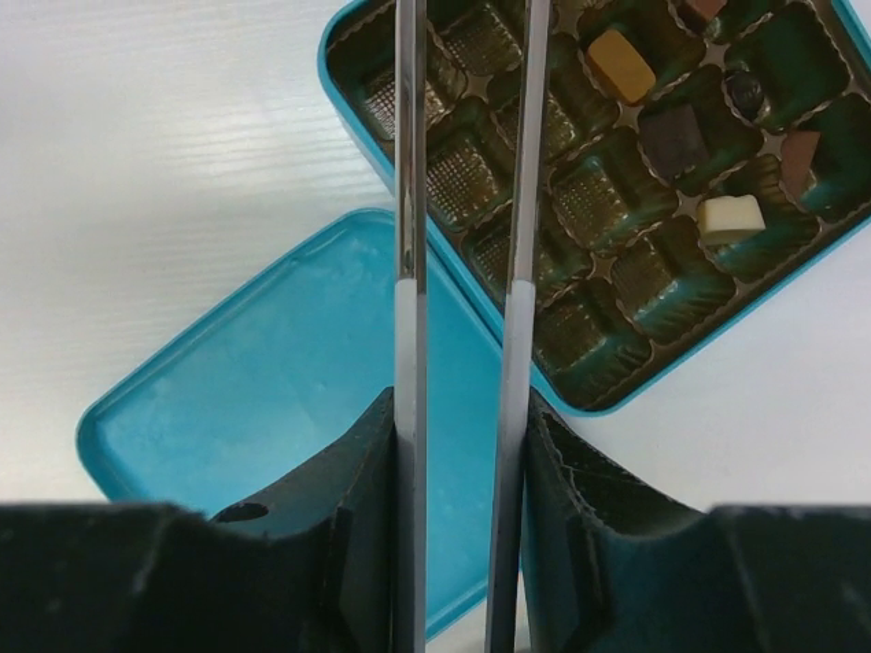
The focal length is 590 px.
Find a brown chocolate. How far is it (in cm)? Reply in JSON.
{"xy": [798, 144], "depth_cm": 25.4}
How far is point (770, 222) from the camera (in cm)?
25.7
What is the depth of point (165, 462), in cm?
27.7
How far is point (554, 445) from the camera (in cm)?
10.1
